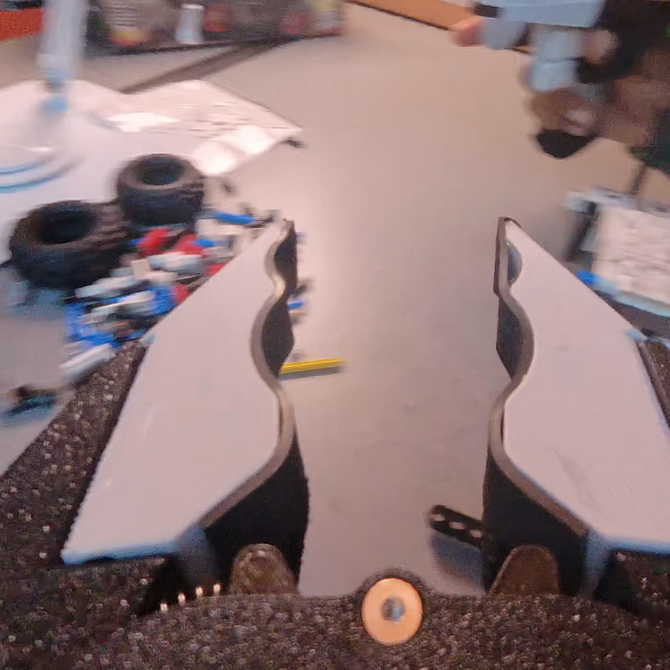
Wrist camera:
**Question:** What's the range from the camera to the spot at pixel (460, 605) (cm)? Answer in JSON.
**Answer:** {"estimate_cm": 5.5}

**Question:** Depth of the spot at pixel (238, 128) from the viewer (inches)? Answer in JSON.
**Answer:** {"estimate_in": 16.3}

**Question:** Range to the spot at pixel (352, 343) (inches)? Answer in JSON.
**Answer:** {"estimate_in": 10.9}

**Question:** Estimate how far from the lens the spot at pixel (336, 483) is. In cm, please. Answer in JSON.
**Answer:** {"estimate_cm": 22.5}

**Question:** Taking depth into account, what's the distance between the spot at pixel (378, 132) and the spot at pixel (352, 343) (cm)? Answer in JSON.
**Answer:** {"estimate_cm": 24.5}

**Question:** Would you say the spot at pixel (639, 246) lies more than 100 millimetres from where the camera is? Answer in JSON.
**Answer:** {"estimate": true}

